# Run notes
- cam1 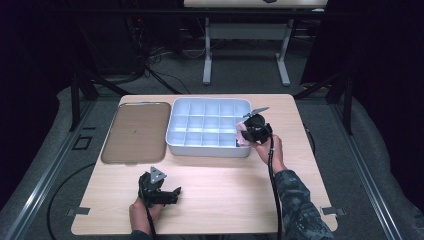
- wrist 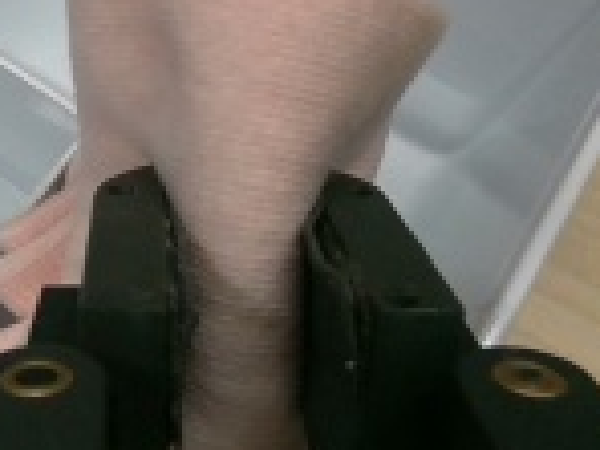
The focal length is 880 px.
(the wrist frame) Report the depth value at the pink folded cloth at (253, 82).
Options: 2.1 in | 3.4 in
3.4 in
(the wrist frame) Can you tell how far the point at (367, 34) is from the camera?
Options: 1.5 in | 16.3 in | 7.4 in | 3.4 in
3.4 in
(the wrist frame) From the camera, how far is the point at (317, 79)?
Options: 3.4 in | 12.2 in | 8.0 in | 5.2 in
3.4 in
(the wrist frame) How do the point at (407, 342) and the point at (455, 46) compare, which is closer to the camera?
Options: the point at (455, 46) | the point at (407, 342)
the point at (407, 342)
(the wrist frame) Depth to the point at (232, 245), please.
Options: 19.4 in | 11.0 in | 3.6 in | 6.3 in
3.6 in
